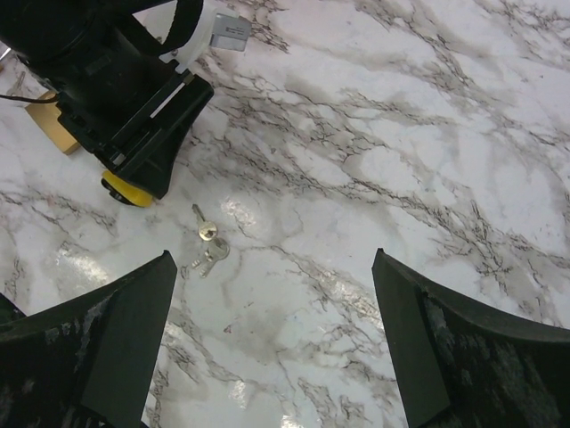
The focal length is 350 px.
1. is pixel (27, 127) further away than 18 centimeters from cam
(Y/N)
Y
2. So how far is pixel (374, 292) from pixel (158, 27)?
29.5 centimeters
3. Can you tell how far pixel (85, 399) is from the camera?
8.4 centimeters
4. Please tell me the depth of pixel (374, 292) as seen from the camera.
33.9 centimeters
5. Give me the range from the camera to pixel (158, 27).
26.8 centimeters
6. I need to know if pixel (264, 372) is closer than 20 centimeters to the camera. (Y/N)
N
